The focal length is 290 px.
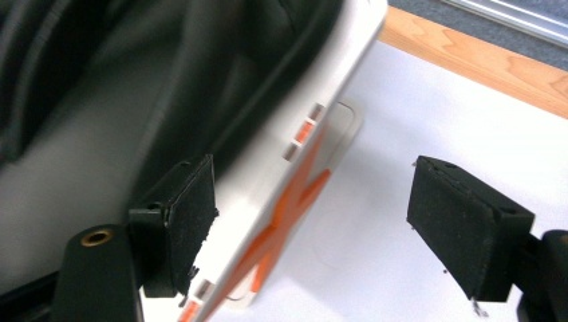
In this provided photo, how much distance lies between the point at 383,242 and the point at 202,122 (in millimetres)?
224

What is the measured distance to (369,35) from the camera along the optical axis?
0.564ft

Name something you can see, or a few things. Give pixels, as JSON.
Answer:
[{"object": "slipper", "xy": [133, 81]}]

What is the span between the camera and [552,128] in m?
0.30

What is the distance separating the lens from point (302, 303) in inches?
11.54

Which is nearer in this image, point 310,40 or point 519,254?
point 519,254

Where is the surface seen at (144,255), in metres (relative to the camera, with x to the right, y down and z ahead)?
(-0.033, 0.022, 0.068)

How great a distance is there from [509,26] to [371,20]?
0.31 m

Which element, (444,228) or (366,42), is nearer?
(444,228)

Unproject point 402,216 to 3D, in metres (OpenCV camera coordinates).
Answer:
(0.122, 0.058, 0.299)

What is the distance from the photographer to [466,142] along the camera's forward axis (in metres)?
0.31

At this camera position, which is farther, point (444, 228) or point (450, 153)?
point (450, 153)

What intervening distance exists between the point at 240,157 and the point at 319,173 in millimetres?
166

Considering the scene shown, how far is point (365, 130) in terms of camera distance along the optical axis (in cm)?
32.8

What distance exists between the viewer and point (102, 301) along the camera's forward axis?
0.05 meters

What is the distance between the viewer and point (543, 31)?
34.9 cm

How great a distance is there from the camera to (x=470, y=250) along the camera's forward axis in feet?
0.24

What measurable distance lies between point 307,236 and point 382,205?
85 mm
